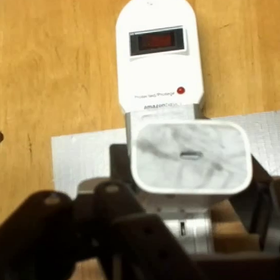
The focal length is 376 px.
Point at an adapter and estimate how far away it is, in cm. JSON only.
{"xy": [192, 162], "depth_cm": 14.0}
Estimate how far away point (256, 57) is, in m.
0.247
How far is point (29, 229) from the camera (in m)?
0.100
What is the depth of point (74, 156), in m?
0.252
